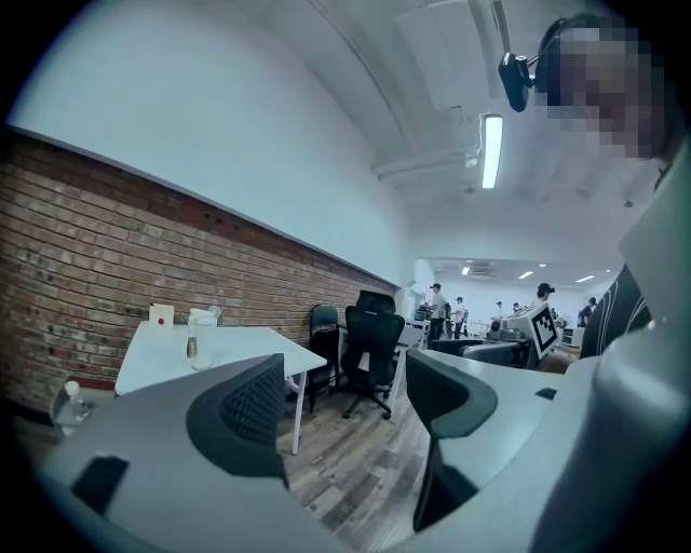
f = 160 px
How far into the scene is the point @ (243, 349), counting from the camera in cm? Just the number. 64.1
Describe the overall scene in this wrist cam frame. It's a fisheye view of a bright indoor workspace with a brick wall on the left, a white table with a few items on it, and black chairs behind it. Several people are in the open room in the background, and someone with a blurred face is close to the camera at the top right. The gripper's grey jaws with dark textured pads take up the lower part of the frame.
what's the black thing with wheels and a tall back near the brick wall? It's a black office swivel chair.
The bottle @ (199, 337) or the surface at (330, 210), farther from camera? surface at (330, 210)
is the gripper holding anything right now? No, nothing between the jaws.
